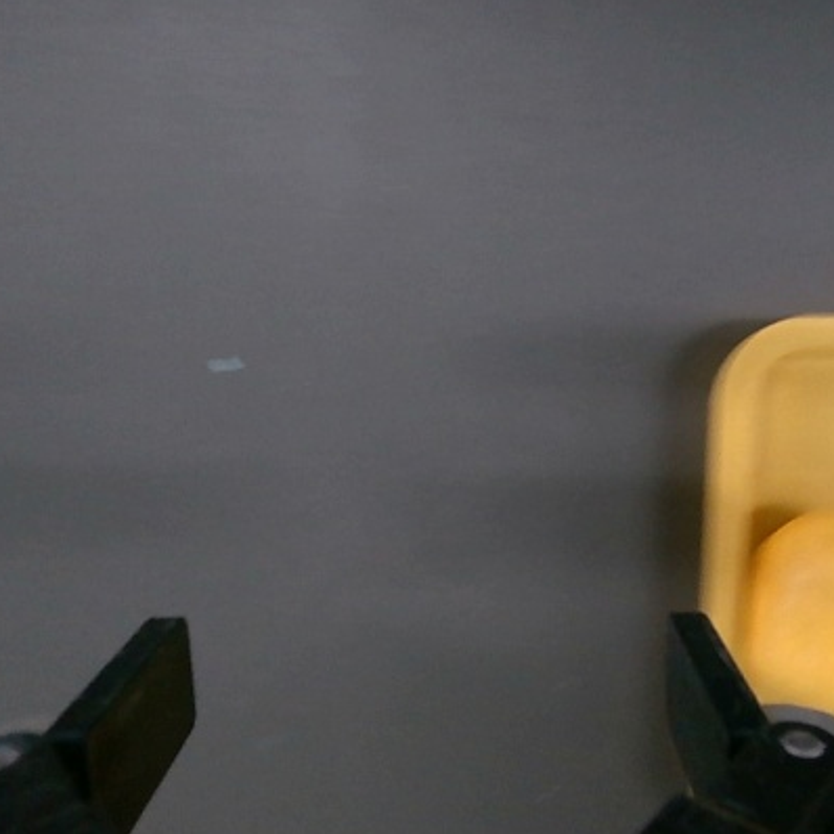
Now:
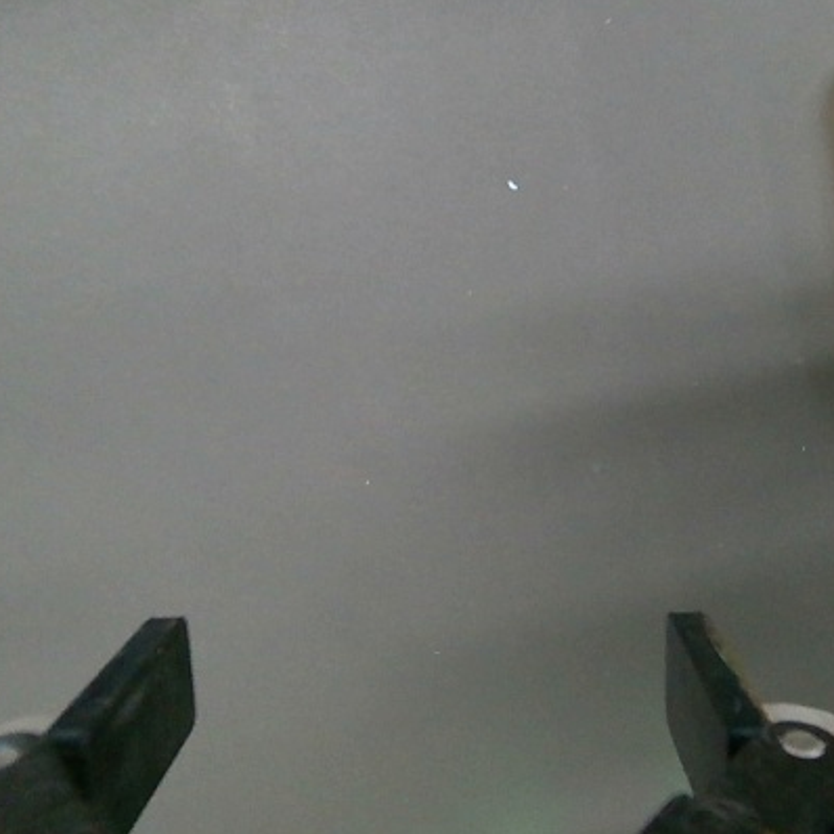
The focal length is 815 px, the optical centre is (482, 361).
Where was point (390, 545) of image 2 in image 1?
out of view
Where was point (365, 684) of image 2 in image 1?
out of view
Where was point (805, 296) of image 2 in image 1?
[588, 605]
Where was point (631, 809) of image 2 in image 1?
out of view
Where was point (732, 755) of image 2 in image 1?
on the gripper
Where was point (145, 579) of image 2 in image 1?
out of view
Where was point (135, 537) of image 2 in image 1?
out of view
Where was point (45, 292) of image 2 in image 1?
out of view
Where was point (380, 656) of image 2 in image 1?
out of view
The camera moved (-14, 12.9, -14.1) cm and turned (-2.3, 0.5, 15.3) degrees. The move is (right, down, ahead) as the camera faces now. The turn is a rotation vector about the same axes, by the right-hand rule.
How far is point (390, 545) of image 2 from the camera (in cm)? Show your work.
In image 1: out of view, so can't triangulate
Depth ≈ 57.7 cm
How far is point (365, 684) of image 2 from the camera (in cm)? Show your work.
In image 1: out of view, so can't triangulate
Depth ≈ 60.4 cm
